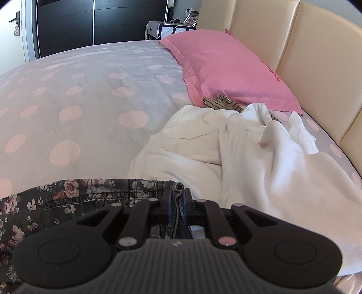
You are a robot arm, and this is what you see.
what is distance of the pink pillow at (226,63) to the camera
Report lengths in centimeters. Close to 50.9 centimeters.
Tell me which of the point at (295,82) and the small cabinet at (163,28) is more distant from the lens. The small cabinet at (163,28) is farther.
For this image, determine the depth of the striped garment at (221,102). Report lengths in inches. The striped garment at (221,102) sits about 16.4 inches away.
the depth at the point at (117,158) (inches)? The camera is 10.9 inches from the point at (117,158).
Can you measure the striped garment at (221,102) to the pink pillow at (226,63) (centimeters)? My estimate is 20.6 centimeters.
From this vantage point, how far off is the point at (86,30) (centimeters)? I'd say 138.6 centimeters.
